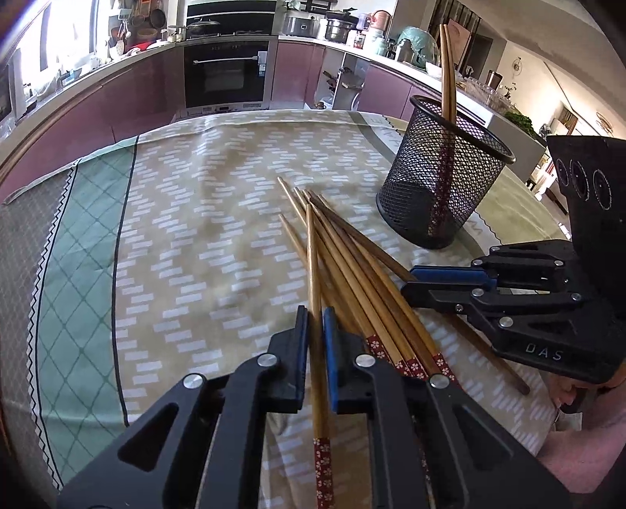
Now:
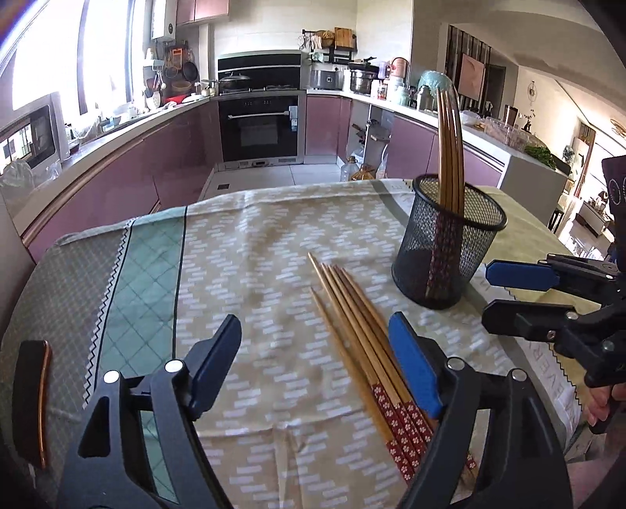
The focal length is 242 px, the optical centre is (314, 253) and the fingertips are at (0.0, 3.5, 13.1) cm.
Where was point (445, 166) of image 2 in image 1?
[447, 84]
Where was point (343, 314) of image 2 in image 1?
[324, 248]
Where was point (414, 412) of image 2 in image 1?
[419, 371]
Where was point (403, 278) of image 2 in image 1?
[393, 210]
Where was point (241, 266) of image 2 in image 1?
[196, 192]
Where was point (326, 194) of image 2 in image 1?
[299, 119]
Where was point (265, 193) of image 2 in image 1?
[228, 117]
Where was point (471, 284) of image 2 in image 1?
[463, 228]
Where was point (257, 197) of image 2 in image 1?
[219, 121]
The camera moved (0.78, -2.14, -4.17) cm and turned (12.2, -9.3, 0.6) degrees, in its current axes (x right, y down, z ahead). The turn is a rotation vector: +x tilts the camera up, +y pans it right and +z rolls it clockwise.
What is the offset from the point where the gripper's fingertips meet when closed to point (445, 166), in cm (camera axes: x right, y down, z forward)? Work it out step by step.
Match in image 1: (447, 84)
Lens distortion: too large to triangulate
Estimated depth: about 19.3 cm
Right of the camera: about 12.3 cm
Down from the camera: about -8.2 cm
From the fingertips = (right, down, depth) - fingertips = (12.3, -8.2, 19.3) - (0.0, 3.5, 13.1) = (12.3, -11.7, 6.2) cm
If I closed now, would that point be between the fingertips? no
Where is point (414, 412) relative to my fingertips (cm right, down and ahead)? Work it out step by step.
Match in image 1: (419, 371)
Lens distortion: too large to triangulate
Estimated depth: about 12.7 cm
Right of the camera: about 6.8 cm
Down from the camera: about 10.8 cm
From the fingertips = (right, down, depth) - fingertips = (6.8, 10.8, 12.7) - (0.0, 3.5, 13.1) = (6.8, 7.3, -0.4) cm
If I closed now, would that point be between the fingertips? no
